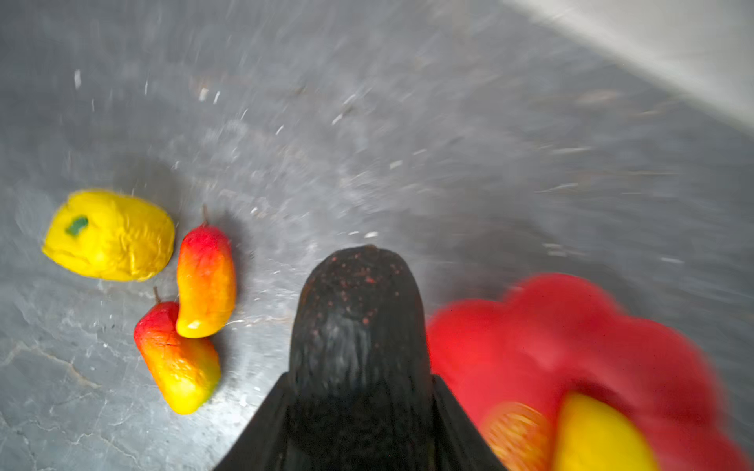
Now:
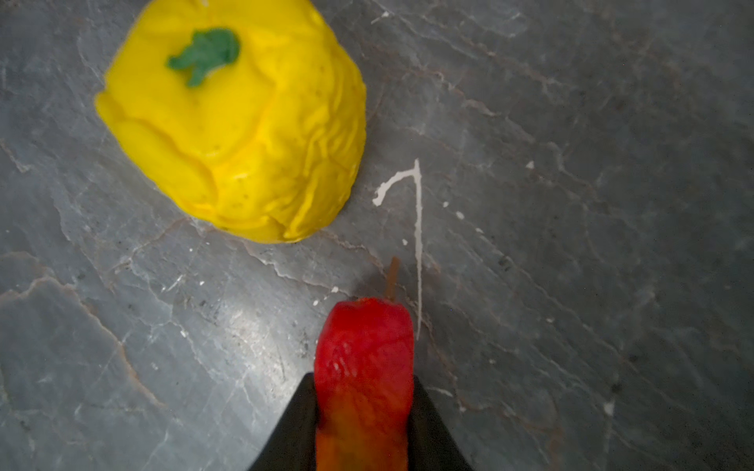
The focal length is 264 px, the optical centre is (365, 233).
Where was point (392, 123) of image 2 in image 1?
[189, 211]
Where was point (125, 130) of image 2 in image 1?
[54, 255]
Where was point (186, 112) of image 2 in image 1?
[74, 243]
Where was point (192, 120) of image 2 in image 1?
[76, 245]
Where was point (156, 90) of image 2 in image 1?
[62, 240]
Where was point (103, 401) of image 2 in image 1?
[66, 400]
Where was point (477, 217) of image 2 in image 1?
[235, 239]
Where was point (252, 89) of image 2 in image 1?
[94, 230]
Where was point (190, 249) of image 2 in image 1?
[101, 302]
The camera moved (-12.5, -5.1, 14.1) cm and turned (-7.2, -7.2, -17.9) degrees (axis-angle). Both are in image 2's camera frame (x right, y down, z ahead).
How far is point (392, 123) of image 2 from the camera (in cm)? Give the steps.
Same point in image 1: (189, 211)
Lens distortion: small
Without the rotation = (189, 211) rotated by (7.2, 7.2, 17.9) degrees = (248, 134)
Shift in x = 248 − 392 = -144 px
Pixels from centre = 248 − 365 = -117 px
Depth = (focal length × move right − pixels from centre × move ahead) / shift = (264 × (-12.5) − (-117) × 14.1) / (-144) = (-3300 − (-1649.7)) / (-144) = -1650.3 / (-144) = 11.5 cm
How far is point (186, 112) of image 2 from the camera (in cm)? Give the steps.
Same point in image 1: (74, 243)
Lens distortion: small
Without the rotation = (74, 243) rotated by (7.2, 7.2, 17.9) degrees = (148, 134)
Shift in x = 148 − 186 = -38 px
Pixels from centre = 148 − 365 = -217 px
Depth = (focal length × move right − pixels from centre × move ahead) / shift = (264 × (-12.5) − (-217) × 14.1) / (-38) = (-3300 − (-3059.7)) / (-38) = -240.3 / (-38) = 6.3 cm
